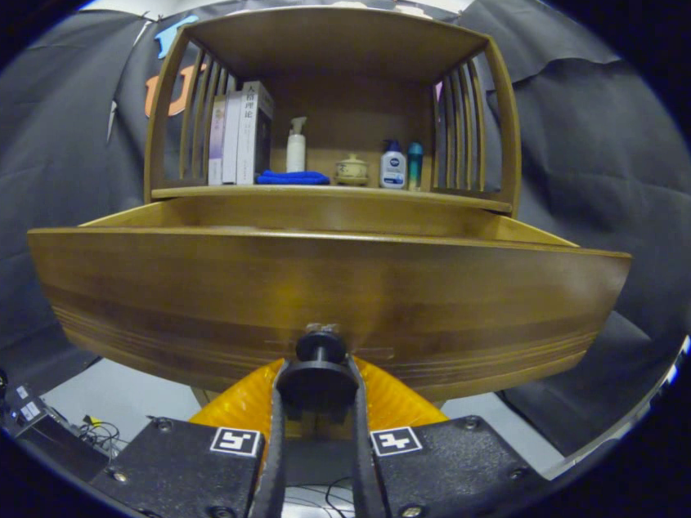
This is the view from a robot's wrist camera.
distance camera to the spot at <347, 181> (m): 0.58
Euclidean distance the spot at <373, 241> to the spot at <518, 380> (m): 0.21
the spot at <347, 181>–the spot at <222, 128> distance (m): 0.31
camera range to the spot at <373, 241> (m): 0.13
